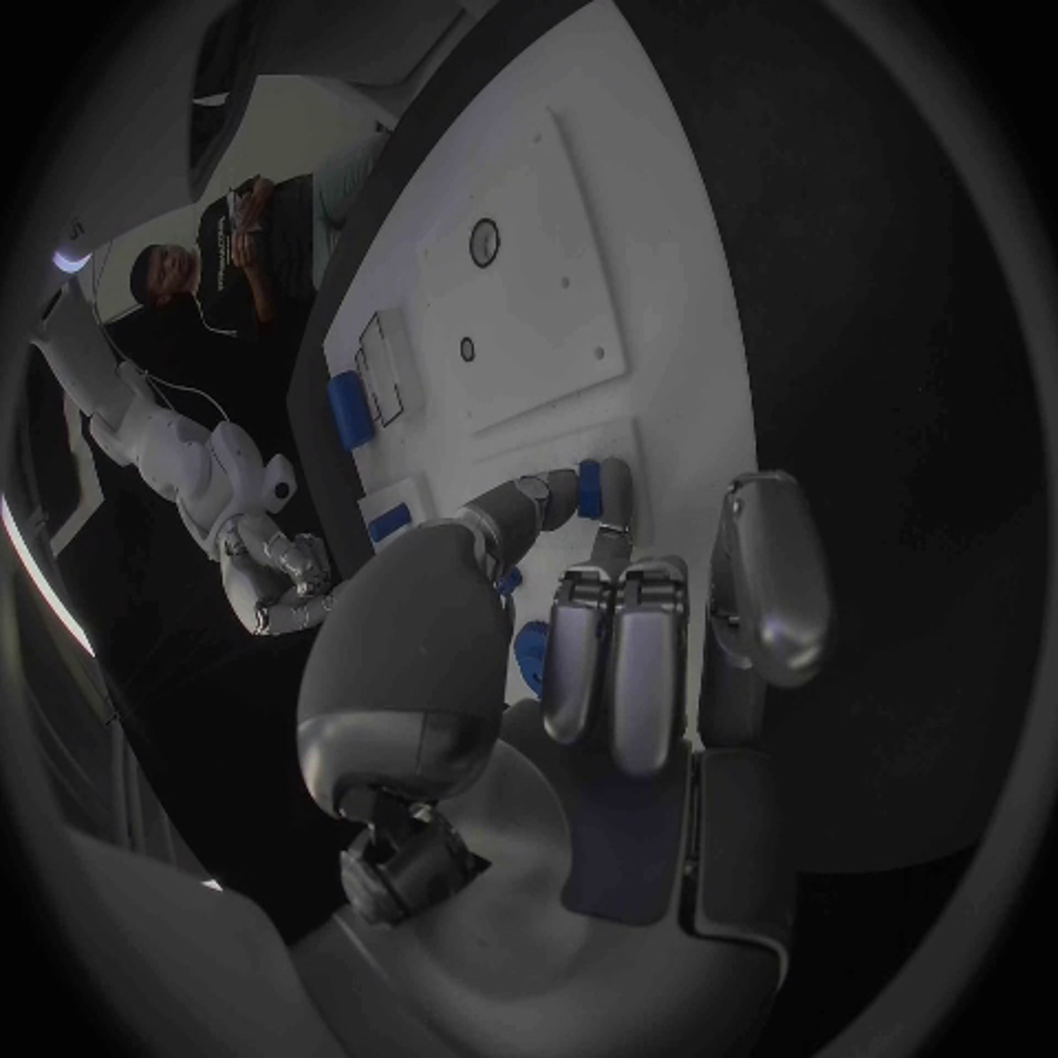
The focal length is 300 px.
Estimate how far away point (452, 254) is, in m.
0.144
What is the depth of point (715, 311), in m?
0.094
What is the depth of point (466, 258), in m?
0.140
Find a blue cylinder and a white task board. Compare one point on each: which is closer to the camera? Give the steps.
Blue cylinder: pixel (347, 395), depth ≈ 24.5 cm
White task board: pixel (541, 325), depth ≈ 13.2 cm
Depths: 13.2 < 24.5
Answer: white task board
